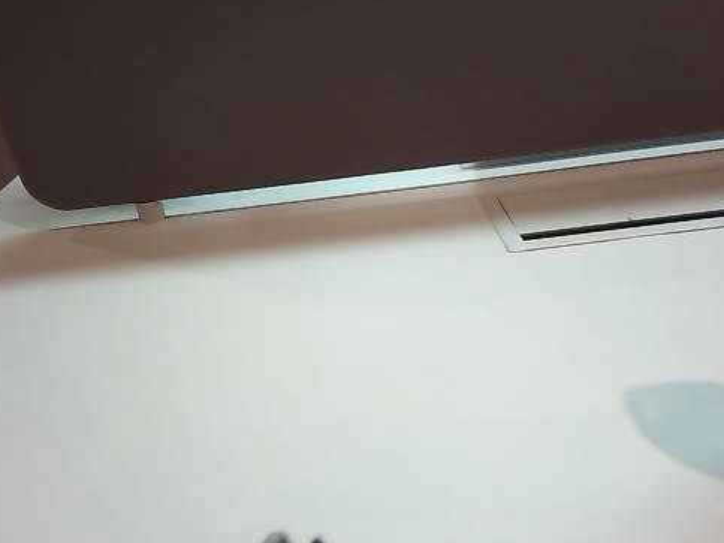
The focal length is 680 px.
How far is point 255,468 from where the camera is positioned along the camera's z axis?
33.2 cm

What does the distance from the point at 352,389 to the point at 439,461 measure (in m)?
0.076

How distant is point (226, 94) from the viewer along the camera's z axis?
1.938 feet

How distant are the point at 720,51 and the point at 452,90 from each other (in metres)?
0.230

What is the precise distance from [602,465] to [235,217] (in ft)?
1.379

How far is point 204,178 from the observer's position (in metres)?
0.632

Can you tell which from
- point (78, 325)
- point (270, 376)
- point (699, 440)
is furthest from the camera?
point (78, 325)

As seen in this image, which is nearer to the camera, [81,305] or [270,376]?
[270,376]

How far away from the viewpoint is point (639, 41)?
58.4cm

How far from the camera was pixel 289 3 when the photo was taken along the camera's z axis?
554mm

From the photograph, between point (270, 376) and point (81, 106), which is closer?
point (270, 376)

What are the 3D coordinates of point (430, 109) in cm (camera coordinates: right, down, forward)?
(6.0, -14.3, 60.6)

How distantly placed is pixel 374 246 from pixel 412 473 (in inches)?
10.13

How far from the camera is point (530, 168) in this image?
0.649 meters

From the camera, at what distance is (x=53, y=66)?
0.570 m

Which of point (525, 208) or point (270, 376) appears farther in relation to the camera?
point (525, 208)

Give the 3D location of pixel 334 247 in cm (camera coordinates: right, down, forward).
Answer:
(-2.3, -1.9, 55.2)

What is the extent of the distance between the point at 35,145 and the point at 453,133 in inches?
14.65

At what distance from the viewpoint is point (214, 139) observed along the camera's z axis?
0.612 m

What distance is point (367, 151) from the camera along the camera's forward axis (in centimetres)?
62.5

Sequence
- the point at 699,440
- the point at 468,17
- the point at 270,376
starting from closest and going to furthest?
1. the point at 699,440
2. the point at 270,376
3. the point at 468,17

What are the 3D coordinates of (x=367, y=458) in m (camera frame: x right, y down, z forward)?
(0.003, 0.092, 0.330)

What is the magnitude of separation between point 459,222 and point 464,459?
0.919 ft
